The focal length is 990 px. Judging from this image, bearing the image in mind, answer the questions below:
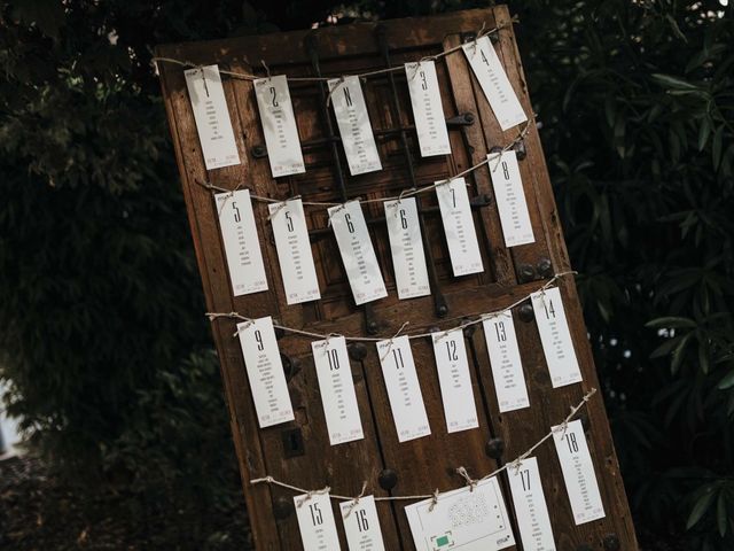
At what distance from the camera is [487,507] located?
2.53 metres

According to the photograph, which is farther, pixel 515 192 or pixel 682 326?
pixel 682 326

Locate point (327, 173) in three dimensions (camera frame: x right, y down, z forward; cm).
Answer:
(-10, -26, 255)

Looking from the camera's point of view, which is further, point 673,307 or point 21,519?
point 21,519

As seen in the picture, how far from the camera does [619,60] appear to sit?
358 cm

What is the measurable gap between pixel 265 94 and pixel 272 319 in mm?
568

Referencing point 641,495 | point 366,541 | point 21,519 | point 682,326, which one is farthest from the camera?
point 21,519

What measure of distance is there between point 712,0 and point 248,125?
5.85 ft

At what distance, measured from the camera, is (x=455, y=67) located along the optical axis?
2.64 meters

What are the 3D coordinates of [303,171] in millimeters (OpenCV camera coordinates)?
(-161, -262, 2492)

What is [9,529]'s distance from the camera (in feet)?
16.7

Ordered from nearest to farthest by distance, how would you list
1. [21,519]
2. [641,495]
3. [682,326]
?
[682,326]
[641,495]
[21,519]

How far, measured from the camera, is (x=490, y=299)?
2.60 metres

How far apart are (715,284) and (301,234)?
1535mm

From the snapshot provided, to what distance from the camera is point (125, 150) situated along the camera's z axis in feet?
13.9

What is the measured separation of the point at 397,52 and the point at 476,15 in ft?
0.82

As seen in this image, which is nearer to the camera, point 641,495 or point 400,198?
point 400,198

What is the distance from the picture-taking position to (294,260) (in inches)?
96.5

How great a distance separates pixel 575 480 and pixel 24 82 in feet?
6.23

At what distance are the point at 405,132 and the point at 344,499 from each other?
0.95 metres

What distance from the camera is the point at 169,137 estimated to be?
173 inches

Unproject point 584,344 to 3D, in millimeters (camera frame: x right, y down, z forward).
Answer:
(583, 186, 2646)

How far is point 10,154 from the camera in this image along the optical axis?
468 cm
